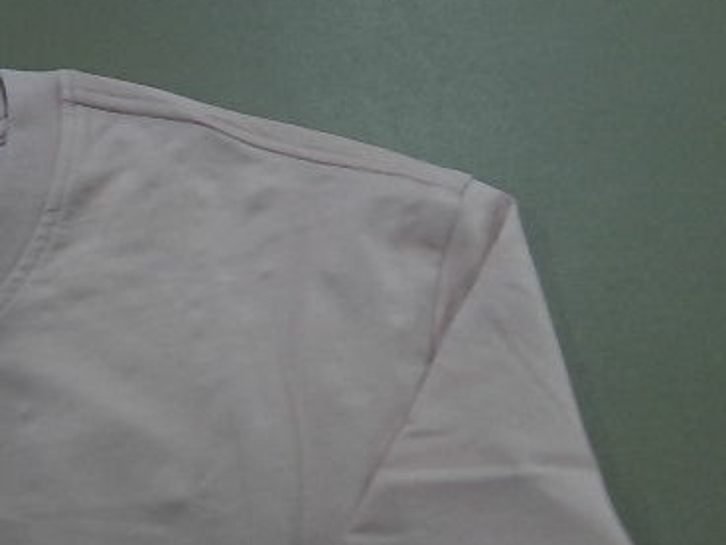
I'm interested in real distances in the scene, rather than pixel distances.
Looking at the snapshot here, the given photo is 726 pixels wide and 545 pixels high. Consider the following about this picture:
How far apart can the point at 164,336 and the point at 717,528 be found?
15.4cm

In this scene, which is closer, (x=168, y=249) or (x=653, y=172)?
(x=168, y=249)

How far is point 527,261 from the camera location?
10.80 inches

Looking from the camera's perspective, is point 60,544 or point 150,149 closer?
point 60,544

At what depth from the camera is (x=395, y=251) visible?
0.271 metres

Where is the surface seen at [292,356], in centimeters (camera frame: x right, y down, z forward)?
(-2.0, 2.4, 25.6)

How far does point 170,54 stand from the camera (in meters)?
0.298

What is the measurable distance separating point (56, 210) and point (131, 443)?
7.7cm

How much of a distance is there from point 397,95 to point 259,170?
5.3cm

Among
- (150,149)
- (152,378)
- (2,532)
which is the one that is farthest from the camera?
(150,149)

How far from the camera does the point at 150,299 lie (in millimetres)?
259

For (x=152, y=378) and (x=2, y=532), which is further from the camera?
(x=152, y=378)

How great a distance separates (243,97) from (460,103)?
0.230ft

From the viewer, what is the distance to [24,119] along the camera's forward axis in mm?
280

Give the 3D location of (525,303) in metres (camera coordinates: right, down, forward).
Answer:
(0.046, 0.009, 0.269)

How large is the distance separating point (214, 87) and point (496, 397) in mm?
132

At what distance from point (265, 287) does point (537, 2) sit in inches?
5.58

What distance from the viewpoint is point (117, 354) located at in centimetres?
25.1

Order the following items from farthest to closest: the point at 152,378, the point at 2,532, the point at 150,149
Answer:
the point at 150,149 → the point at 152,378 → the point at 2,532

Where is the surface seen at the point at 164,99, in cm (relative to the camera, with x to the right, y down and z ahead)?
(-6.4, -5.6, 28.8)

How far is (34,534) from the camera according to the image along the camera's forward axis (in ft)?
0.752

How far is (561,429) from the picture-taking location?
9.98 inches

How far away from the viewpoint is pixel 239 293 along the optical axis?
0.861 ft
